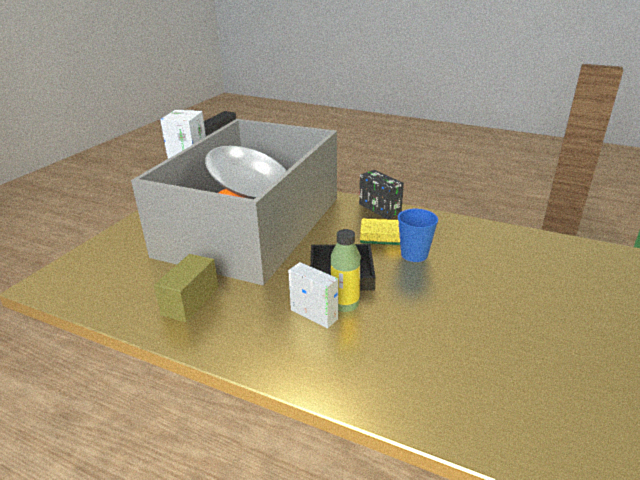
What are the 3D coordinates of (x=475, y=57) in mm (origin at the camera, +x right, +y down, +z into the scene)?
(1094, -1284, 3544)

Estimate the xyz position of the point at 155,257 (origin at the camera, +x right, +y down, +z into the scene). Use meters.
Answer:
(-0.328, 0.035, 1.005)

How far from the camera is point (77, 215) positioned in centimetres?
266.0

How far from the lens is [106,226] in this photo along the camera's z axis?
8.376 ft

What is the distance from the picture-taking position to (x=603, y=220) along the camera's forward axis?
251.3 cm

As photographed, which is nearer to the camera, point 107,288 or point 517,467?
point 517,467

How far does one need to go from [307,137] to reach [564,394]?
0.745 meters

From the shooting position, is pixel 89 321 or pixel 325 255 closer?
pixel 89 321

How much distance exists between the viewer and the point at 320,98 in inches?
167.76

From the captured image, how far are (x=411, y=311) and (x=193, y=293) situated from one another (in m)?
0.369

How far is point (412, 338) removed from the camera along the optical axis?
0.798 metres

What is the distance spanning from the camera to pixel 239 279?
94.2 centimetres

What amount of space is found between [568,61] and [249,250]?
319.7cm

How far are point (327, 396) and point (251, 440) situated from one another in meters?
0.864

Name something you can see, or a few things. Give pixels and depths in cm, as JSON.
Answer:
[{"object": "bottle", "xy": [346, 270], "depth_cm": 81.2}, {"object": "box", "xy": [314, 294], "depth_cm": 80.4}]

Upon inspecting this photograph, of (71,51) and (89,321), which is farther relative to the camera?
(71,51)

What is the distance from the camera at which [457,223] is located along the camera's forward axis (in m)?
1.108

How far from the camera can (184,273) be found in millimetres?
847
